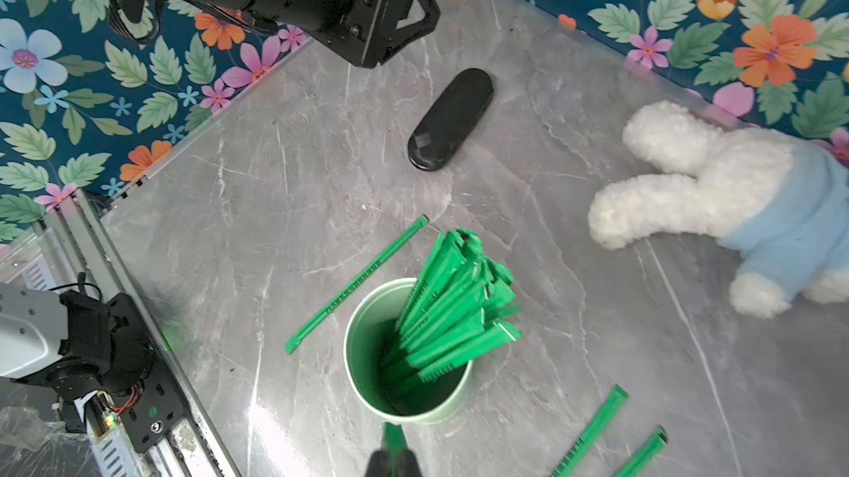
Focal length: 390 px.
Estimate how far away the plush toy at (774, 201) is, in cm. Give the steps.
Actual size ≈ 16.1 cm
Endpoints: (743, 313), (792, 137)
Size in pixels = √((792 − 743)² + (313 − 137)²) = 183 px
Depth = focal length × actual size / size in pixels = 390 × 16.1 / 183 = 34.3 cm
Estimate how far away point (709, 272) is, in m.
0.438
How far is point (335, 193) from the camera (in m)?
0.564
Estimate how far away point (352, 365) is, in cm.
34.7
